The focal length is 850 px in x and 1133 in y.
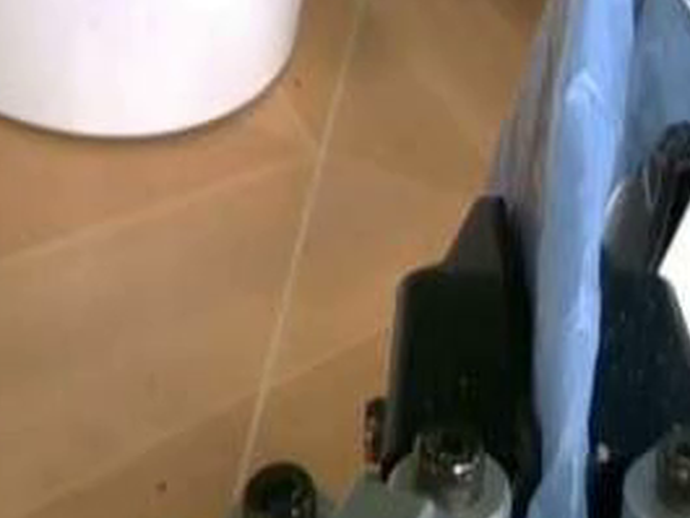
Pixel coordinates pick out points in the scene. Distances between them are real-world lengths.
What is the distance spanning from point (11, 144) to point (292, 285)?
0.210 meters

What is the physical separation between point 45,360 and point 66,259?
63 mm

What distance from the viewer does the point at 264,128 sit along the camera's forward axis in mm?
690

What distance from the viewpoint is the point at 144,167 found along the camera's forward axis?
0.637m

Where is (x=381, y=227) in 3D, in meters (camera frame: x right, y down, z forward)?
(0.031, -0.018, 0.657)

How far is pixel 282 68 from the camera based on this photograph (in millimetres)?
727

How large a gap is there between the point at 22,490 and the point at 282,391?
0.514 feet

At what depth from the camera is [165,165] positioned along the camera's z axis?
64.4 cm

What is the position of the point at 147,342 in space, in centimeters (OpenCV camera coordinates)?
(-12.3, 4.0, 55.6)

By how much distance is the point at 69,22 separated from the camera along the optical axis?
581 millimetres

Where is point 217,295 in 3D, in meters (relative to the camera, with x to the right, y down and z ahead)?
(-0.084, 0.019, 0.588)

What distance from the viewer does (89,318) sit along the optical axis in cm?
55.6

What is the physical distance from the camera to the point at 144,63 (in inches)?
24.05

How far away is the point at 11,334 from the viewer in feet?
1.761

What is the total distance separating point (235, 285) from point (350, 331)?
0.083 meters

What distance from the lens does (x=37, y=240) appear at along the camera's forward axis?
580 millimetres
